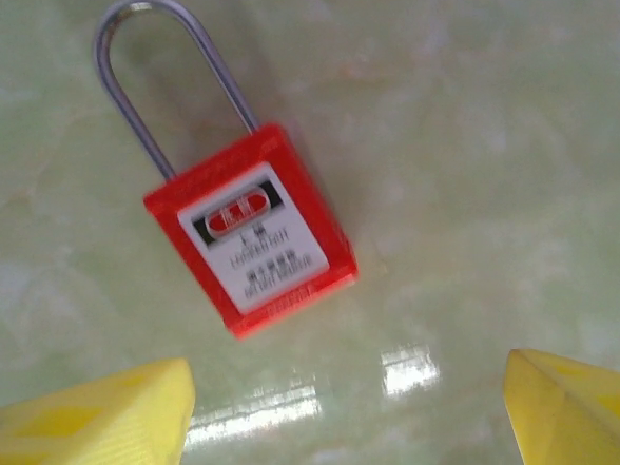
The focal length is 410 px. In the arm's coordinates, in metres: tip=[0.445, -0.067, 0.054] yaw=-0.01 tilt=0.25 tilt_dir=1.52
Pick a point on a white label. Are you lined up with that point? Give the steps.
White label: at (249, 232)
Spot straight below the gripper: (345, 305)
Gap right in the image ≈ -0.023 m
Gap up in the image ≈ 0.030 m
Image right, in the arm's axes = (cos(yaw), sin(yaw)) = (cos(-0.01), sin(-0.01)) = (1.000, -0.010)
Image up, in the arm's axes = (-sin(yaw), cos(yaw)) = (0.010, 1.000)
Move = gap right × image right + gap up × image up = -0.023 × (1.000, -0.010) + 0.030 × (0.010, 1.000) = (-0.023, 0.030) m
Goal = tip + move = (0.445, -0.067) + (-0.023, 0.030) = (0.422, -0.037) m
Length of the move = √((-0.023)² + 0.030²) = 0.038 m
Lined up (within 0.02 m)? 0.038 ≥ 0.02, so no
